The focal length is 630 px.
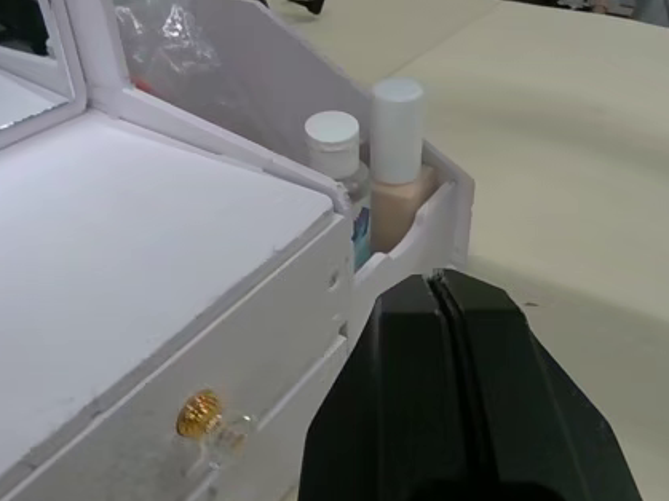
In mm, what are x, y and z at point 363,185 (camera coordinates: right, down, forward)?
(12, -28, 272)

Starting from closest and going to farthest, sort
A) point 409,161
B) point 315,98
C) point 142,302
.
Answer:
point 142,302 < point 409,161 < point 315,98

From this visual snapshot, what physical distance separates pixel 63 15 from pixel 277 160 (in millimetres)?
100

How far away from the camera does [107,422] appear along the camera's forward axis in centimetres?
14.8

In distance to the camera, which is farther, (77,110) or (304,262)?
(77,110)

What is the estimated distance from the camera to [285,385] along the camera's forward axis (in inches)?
8.47

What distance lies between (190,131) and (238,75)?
0.428ft

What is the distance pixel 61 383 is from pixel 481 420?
0.116m

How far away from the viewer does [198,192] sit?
0.701ft

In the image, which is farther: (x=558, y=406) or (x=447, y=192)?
(x=447, y=192)

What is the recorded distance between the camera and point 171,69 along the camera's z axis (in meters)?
0.355

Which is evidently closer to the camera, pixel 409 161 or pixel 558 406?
pixel 558 406

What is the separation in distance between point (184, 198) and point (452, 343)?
0.505 ft

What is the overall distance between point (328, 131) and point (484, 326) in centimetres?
19.2

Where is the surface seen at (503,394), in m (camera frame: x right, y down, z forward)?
(0.018, 0.015, 0.066)

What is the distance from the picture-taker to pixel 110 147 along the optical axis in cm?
24.0

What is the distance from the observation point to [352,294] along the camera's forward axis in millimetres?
237

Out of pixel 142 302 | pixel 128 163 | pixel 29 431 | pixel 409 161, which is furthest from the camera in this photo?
pixel 409 161

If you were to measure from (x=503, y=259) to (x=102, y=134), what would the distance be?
0.227 m

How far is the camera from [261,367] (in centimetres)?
19.8

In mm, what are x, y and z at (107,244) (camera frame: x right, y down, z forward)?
(-68, -2, 193)

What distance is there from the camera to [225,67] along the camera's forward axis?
358mm

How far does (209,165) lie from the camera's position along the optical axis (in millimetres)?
228
